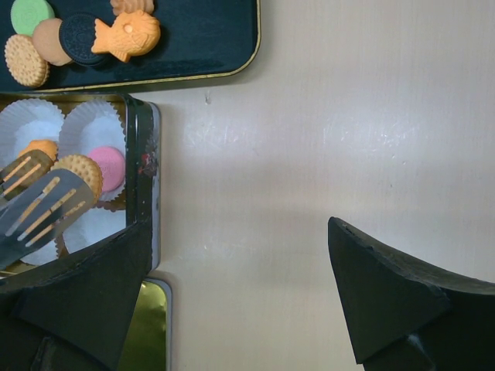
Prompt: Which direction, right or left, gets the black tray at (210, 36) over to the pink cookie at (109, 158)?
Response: left

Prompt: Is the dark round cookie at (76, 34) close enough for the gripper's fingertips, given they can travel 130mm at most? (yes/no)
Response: no

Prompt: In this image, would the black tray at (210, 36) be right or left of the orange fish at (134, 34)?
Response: right

